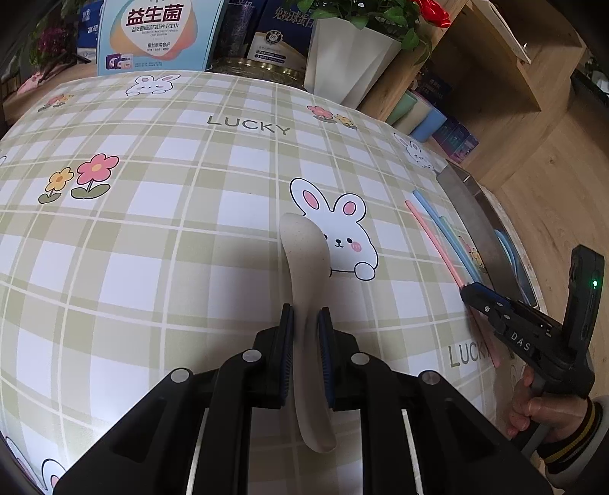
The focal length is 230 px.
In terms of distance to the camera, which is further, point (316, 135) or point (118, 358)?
point (316, 135)

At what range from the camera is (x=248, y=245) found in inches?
5.76

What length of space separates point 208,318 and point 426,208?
0.269 metres

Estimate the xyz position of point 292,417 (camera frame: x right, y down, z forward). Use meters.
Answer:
(-0.006, 0.086, 0.101)

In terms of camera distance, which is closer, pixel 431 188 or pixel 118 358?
pixel 118 358

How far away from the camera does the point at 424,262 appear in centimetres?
20.6

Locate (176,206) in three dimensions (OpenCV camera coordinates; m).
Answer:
(-0.085, -0.031, 0.140)

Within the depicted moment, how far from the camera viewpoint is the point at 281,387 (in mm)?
68

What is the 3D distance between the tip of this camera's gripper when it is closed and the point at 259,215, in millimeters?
75

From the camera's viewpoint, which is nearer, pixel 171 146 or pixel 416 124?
pixel 171 146

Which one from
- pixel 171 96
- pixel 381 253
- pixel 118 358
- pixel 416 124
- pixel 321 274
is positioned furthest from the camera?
pixel 416 124

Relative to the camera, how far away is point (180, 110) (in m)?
0.198

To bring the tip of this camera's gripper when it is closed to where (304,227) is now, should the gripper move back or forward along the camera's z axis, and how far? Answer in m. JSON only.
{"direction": "forward", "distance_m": 0.026}

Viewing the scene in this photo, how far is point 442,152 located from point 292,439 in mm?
771

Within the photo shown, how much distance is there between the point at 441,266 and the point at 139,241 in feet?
0.868

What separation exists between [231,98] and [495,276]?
16.95 inches

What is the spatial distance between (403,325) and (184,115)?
28.9 centimetres

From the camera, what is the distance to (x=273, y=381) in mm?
71

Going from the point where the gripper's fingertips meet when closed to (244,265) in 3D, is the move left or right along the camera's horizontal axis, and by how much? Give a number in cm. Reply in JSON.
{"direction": "left", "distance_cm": 3.5}

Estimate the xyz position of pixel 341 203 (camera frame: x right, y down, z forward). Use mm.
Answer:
(34, -44, 202)

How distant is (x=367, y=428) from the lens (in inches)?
1.90

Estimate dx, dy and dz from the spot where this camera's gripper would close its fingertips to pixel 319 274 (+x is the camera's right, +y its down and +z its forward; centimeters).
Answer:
(1.0, -2.2, 1.1)

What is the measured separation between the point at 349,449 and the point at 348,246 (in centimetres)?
14.3

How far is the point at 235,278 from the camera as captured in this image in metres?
0.132

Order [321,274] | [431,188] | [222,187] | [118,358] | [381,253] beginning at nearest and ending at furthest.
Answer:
[118,358] → [321,274] → [222,187] → [381,253] → [431,188]

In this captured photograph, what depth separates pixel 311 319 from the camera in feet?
0.413

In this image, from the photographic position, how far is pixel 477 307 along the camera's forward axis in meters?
0.180
